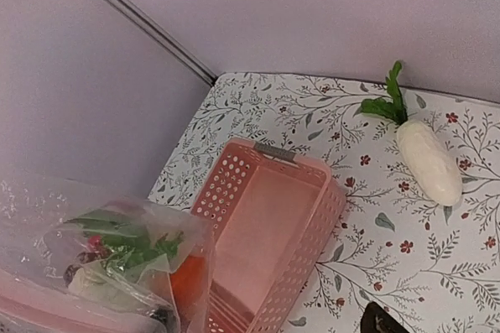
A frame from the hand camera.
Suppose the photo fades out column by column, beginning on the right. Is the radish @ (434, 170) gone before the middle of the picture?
yes
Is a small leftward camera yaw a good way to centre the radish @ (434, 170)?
no
